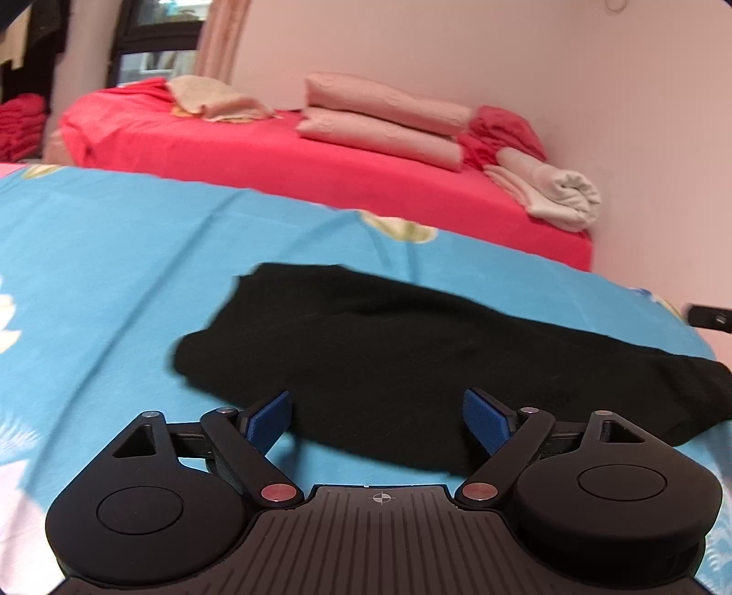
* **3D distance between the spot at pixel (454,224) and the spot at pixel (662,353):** 62.9 centimeters.
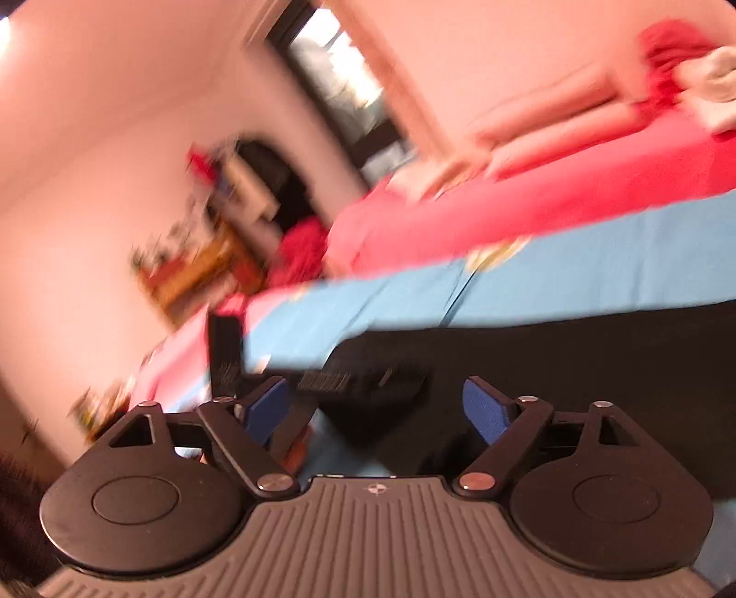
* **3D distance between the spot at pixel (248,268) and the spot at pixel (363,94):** 152.4 centimeters.
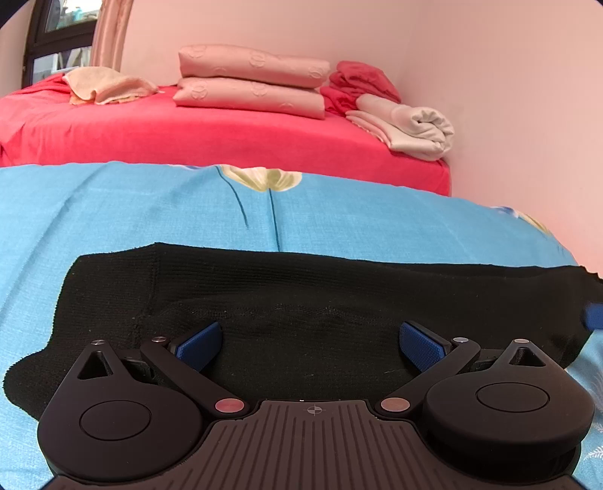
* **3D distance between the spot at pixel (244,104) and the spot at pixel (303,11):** 78.3 centimeters.
